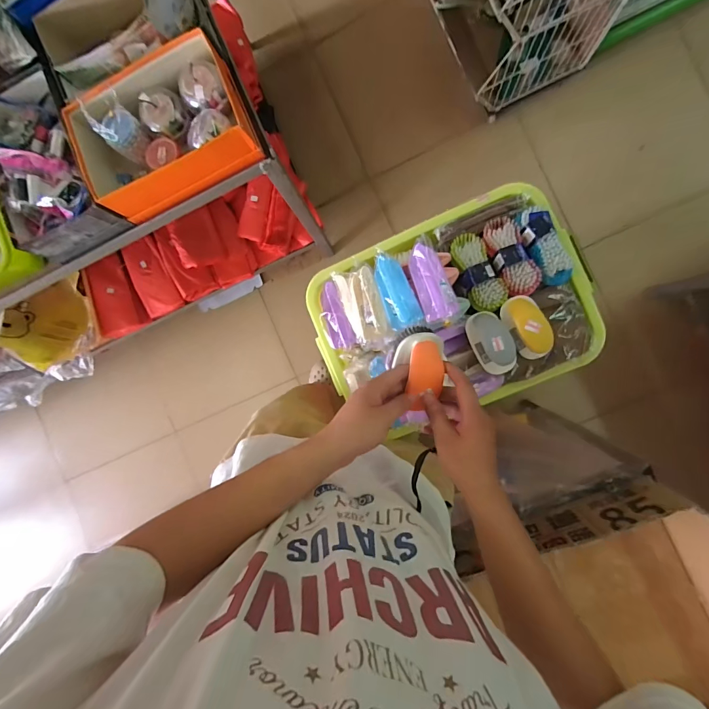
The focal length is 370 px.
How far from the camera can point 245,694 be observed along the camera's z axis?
0.20m

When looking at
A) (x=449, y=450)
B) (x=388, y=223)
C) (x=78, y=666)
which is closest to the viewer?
(x=78, y=666)

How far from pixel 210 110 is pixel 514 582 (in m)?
0.90

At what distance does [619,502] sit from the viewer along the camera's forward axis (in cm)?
62.2

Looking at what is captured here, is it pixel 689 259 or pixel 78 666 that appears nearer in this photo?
pixel 78 666

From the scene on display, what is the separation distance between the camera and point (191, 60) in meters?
0.68

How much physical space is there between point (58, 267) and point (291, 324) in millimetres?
868

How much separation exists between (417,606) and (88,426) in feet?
6.16

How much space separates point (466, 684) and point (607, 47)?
2.03 m

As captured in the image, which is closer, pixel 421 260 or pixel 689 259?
pixel 421 260

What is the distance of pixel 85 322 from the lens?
1.31 m

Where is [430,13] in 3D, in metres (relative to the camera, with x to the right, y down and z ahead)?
(0.264, -1.188, 1.272)

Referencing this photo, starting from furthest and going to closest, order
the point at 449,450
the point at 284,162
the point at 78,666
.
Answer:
the point at 284,162
the point at 449,450
the point at 78,666

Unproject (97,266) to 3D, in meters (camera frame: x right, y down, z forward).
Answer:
(-0.891, -0.305, 1.265)

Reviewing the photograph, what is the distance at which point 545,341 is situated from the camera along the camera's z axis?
622 millimetres

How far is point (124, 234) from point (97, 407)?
115.1cm

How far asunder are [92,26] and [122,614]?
1.01m

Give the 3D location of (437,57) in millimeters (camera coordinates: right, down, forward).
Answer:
(308, -1103, 1359)

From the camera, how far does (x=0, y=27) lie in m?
0.73

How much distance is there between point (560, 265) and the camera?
64.2cm

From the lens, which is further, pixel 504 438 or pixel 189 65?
pixel 504 438

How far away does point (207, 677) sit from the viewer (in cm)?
20.2

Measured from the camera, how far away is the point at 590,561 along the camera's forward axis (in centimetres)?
67.4
